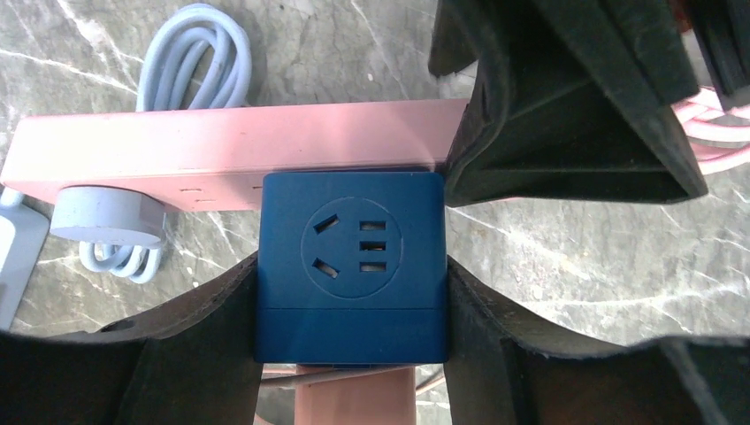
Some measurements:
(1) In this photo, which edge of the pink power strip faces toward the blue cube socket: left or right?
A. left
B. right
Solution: B
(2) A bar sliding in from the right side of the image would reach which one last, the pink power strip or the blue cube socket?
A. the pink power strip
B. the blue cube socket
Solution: A
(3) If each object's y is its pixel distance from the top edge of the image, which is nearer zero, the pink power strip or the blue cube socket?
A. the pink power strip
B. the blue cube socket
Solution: A
